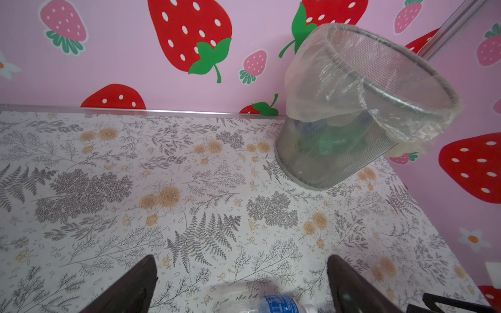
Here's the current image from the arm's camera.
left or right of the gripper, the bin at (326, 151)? right
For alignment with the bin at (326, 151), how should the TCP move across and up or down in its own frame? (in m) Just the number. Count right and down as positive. (0.174, 0.062)
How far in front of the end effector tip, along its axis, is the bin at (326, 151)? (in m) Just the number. 0.281
